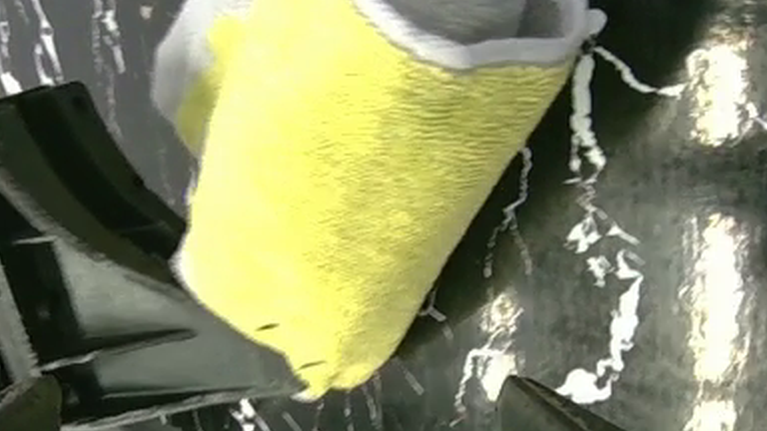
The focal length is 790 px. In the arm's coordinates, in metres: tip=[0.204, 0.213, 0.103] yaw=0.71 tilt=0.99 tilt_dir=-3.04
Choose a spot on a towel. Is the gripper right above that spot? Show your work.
Towel: at (372, 42)
Where the gripper would land: (556, 284)
Offset right in the image ≈ -0.008 m
Offset up in the image ≈ 0.062 m
Image right, in the arm's axes = (cos(yaw), sin(yaw)) = (cos(0.71), sin(0.71)) = (0.758, 0.652)
Image up, in the arm's axes = (-sin(yaw), cos(yaw)) = (-0.652, 0.758)
Move = offset right * image right + offset up * image up = -0.008 * (0.758, 0.652) + 0.062 * (-0.652, 0.758) = (-0.046, 0.042) m
New position = tip + move = (0.204, 0.213) + (-0.046, 0.042) = (0.158, 0.255) m
Length of the move = sqrt((-0.046)^2 + 0.042^2) = 0.062 m
Lined up (within 0.02 m)? 0.062 >= 0.02, so no
